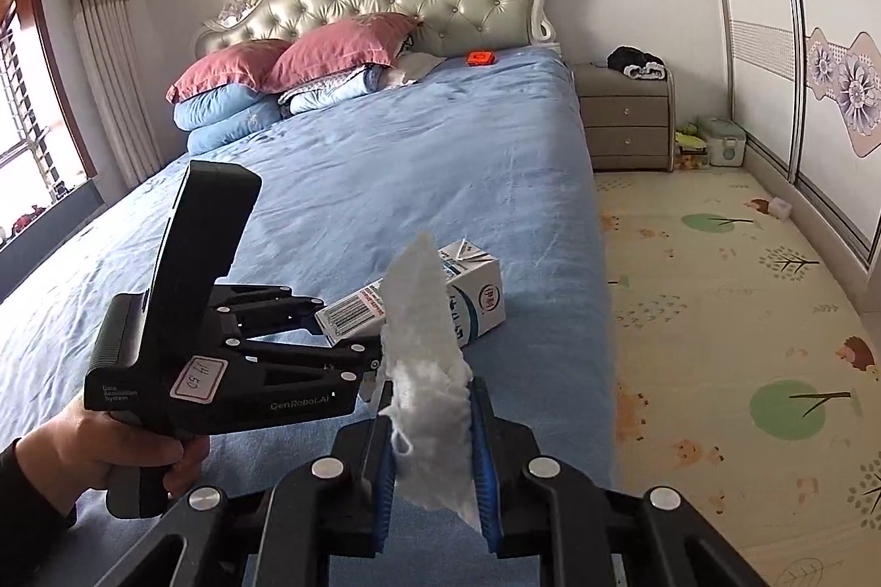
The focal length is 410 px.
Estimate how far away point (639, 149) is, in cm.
143.9
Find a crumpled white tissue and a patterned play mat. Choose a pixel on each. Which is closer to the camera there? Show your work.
Crumpled white tissue: pixel (425, 350), depth: about 13.1 cm
Patterned play mat: pixel (760, 350), depth: about 69.9 cm
Compare the depths: 13.1 < 69.9
Closer to the camera: crumpled white tissue
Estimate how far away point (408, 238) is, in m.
0.391
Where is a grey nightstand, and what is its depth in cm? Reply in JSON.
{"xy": [626, 120], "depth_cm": 137.9}
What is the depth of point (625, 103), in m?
1.337
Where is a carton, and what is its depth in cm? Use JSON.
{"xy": [478, 304], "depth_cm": 24.8}
